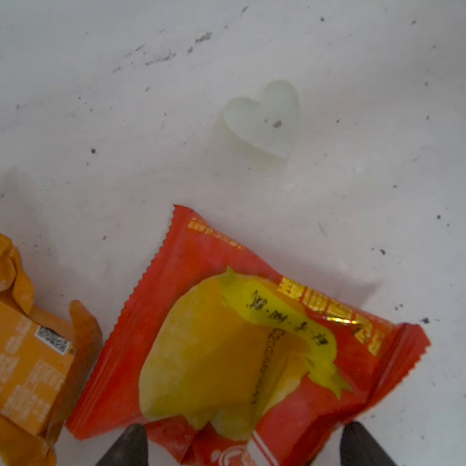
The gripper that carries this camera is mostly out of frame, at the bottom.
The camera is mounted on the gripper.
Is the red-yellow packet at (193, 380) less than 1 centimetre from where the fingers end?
No.

